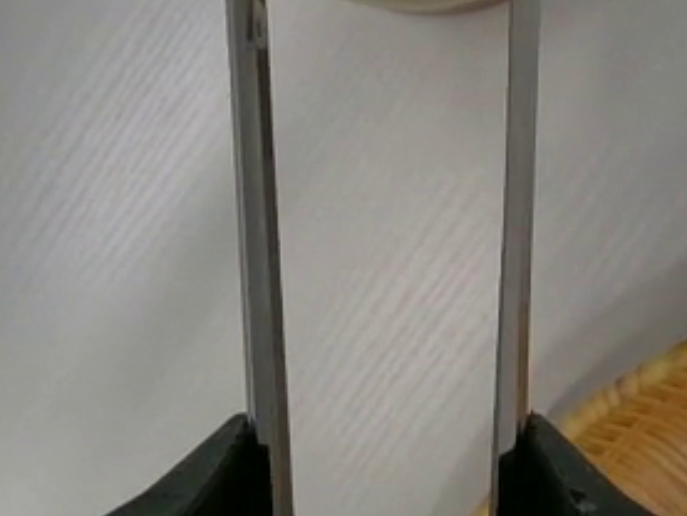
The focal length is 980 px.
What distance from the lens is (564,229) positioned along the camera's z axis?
0.945ft

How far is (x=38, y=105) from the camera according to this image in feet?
1.079

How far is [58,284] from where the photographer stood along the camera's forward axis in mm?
337

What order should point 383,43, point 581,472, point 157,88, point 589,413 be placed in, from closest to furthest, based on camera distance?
point 581,472
point 589,413
point 383,43
point 157,88

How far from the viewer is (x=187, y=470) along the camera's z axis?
0.117 meters

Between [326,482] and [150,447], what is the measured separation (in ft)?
0.208

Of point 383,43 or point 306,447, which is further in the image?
point 306,447

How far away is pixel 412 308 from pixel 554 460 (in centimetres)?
18.5

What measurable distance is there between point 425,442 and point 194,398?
80 mm

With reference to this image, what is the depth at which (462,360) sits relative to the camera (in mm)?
303

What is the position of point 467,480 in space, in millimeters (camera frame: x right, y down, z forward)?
(40, 71, 308)

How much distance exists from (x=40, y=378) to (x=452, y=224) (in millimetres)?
156

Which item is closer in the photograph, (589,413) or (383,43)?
(589,413)

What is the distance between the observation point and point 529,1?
0.875ft

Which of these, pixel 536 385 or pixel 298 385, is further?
pixel 298 385

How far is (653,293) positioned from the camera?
11.16 inches

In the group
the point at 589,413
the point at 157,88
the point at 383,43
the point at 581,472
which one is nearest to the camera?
the point at 581,472

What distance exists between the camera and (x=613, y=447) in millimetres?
278

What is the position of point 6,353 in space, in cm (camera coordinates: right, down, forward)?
(-11.8, 3.4, 34.7)

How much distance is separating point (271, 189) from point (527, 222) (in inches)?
3.19

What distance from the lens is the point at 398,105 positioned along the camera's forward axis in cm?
29.6

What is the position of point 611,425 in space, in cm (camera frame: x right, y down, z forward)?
(7.5, 4.7, 26.8)

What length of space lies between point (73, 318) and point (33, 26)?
0.319 ft
